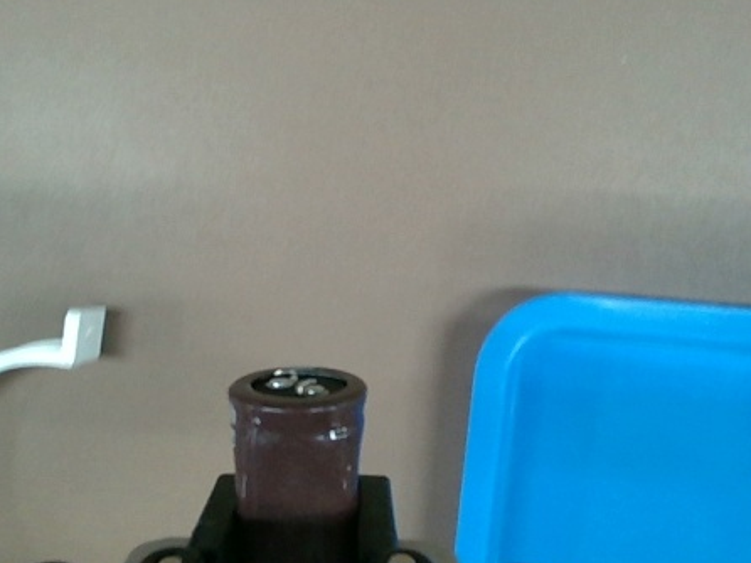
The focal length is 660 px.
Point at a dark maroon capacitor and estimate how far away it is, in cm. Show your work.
Pixel: (297, 420)
Opposite edges: (245, 523), (354, 523)
Size in pixels = 354 − 245 = 109 px
Real size ≈ 2.3 cm
Distance from the camera = focal length × real size ÷ size in pixels = 660 × 2.3 ÷ 109 = 13.9 cm
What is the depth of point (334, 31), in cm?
29.0
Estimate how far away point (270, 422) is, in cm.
13.0
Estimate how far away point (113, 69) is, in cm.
30.1
